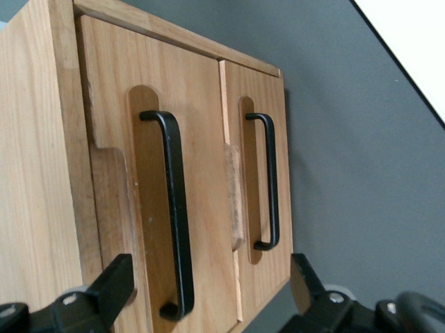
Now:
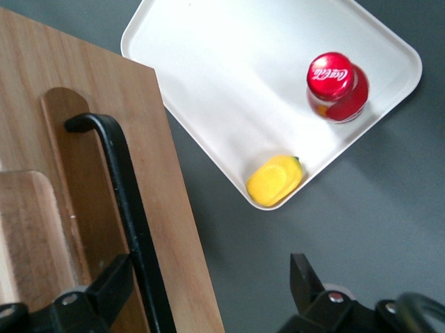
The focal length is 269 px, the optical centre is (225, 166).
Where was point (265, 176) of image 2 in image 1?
out of view
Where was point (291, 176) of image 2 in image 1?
out of view
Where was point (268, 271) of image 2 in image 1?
out of view
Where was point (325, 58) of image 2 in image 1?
out of view
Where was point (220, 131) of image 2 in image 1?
out of view
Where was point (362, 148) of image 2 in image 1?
out of view
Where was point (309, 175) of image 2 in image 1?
out of view
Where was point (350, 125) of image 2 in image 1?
out of view
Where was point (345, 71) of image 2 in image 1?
out of view
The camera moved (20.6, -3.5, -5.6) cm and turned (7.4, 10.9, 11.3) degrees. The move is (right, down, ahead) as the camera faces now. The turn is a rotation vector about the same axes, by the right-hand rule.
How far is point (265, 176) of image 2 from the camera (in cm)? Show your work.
Same point in image 1: out of view, so can't triangulate
Depth ≈ 34.4 cm
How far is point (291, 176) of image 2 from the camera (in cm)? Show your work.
Same point in image 1: out of view, so can't triangulate
Depth ≈ 33.3 cm
